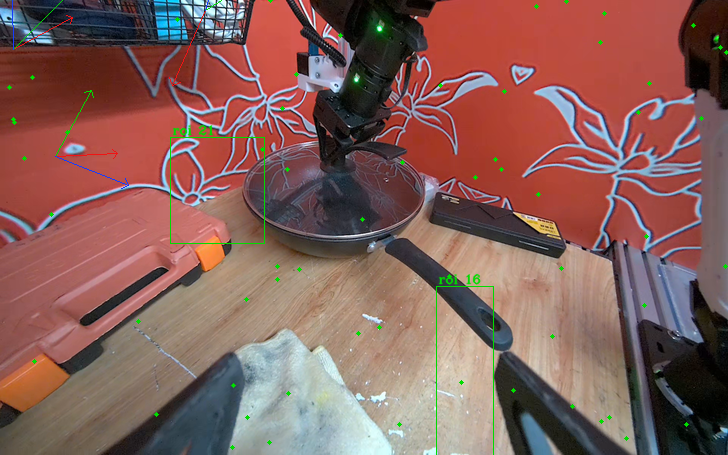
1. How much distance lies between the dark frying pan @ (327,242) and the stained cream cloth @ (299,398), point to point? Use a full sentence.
The actual distance between the dark frying pan @ (327,242) and the stained cream cloth @ (299,398) is close to 16.2 centimeters.
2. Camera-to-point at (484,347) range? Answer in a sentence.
The camera's distance to the point at (484,347) comes out to 32.9 centimeters.
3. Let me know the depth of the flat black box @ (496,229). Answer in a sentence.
The camera's distance to the flat black box @ (496,229) comes out to 49.4 centimeters.
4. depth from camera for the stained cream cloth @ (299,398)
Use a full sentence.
From the look of it, the stained cream cloth @ (299,398) is 23.6 centimeters from the camera.
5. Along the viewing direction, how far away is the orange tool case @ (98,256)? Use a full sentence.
The camera sees the orange tool case @ (98,256) at a depth of 31.5 centimeters.
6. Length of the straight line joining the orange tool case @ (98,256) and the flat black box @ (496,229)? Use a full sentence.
A straight line from the orange tool case @ (98,256) to the flat black box @ (496,229) would be 61.1 centimeters long.
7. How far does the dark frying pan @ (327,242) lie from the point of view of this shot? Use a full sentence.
The distance from the camera to the dark frying pan @ (327,242) is 33.6 centimeters.
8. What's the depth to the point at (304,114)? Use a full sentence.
Measured from the camera, the point at (304,114) is 69.7 centimeters away.
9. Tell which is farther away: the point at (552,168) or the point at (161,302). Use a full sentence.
Checking the point at (552,168) against the point at (161,302), the farther from the camera turns out to be the point at (552,168).
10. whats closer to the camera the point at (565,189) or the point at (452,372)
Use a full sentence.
Comparing how far the point at (565,189) and the point at (452,372) are from the camera, the nearer is the point at (452,372).
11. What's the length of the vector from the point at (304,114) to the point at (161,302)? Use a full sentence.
The segment joining the point at (304,114) and the point at (161,302) has a length of 52.8 centimeters.
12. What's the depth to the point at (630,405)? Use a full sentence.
The point at (630,405) appears at a camera distance of 29.0 centimeters.
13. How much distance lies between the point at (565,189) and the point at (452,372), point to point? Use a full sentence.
The point at (452,372) lies at a distance from the point at (565,189) of about 48.6 centimeters.
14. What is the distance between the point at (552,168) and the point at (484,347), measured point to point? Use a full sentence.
From the point at (552,168) to the point at (484,347) it is 43.2 centimeters.
